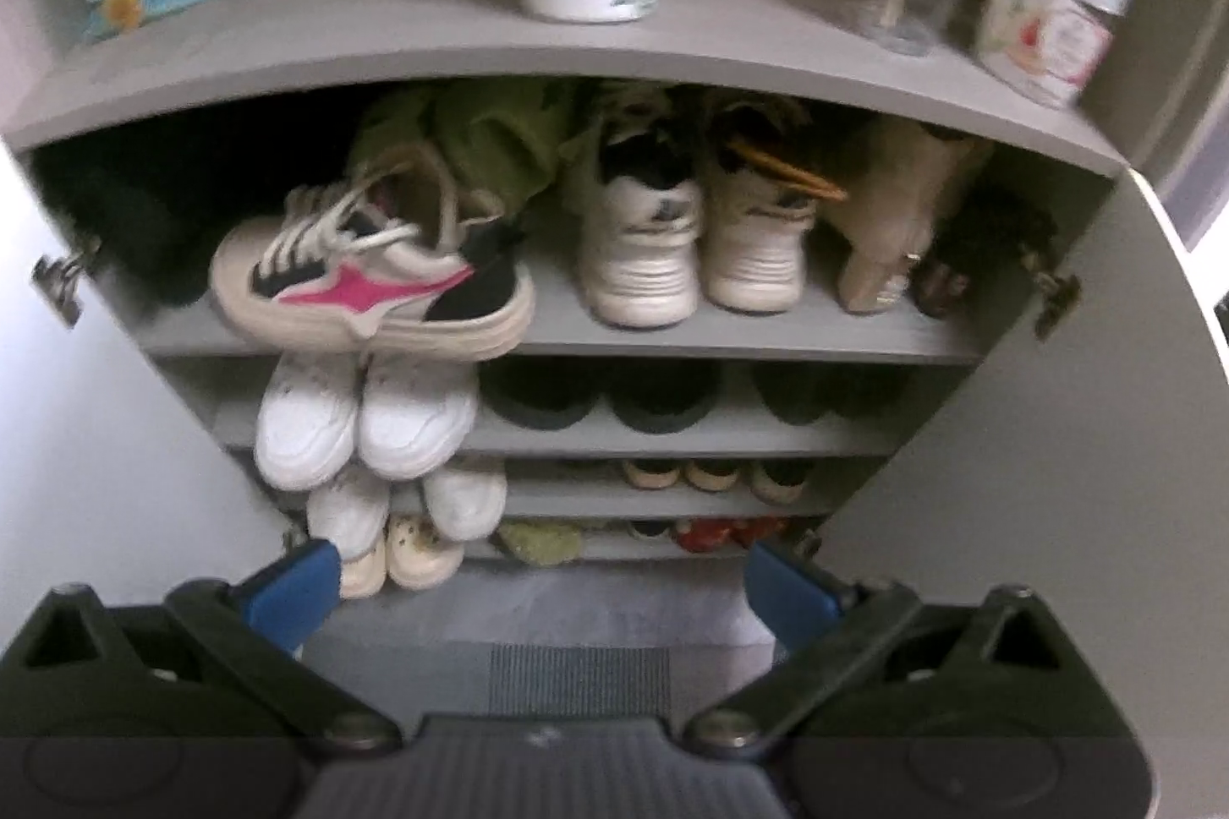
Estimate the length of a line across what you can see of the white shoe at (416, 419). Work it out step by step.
Physical size: about 10.5 cm
Opposite edges: (359, 412), (471, 427)
Size in the image = sqrt((471 - 359)^2 + (427 - 412)^2) = 113 px
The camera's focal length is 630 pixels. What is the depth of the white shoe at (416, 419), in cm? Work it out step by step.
Depth = focal length * physical size / size in the image = 630 * 10.5 / 113 = 58.5 cm
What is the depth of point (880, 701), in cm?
6.0
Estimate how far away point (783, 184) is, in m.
0.39
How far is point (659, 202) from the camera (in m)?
0.40
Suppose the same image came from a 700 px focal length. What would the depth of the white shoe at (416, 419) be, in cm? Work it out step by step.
Depth = focal length * physical size / size in the image = 700 * 10.5 / 113 = 65.0 cm
